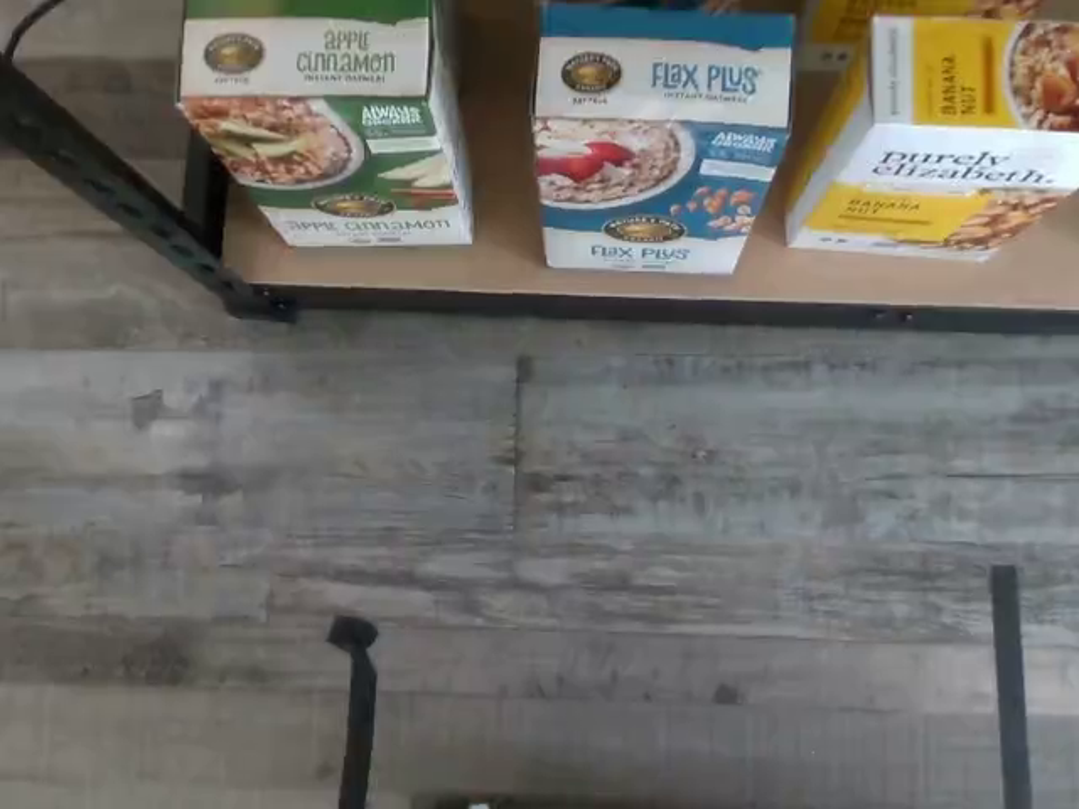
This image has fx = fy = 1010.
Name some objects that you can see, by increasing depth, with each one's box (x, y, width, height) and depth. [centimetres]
yellow white cereal box: [787, 17, 292, 243]; 50.1 cm
blue flax oatmeal box: [533, 3, 263, 272]; 50.4 cm
green oatmeal box: [179, 0, 293, 246]; 51.0 cm

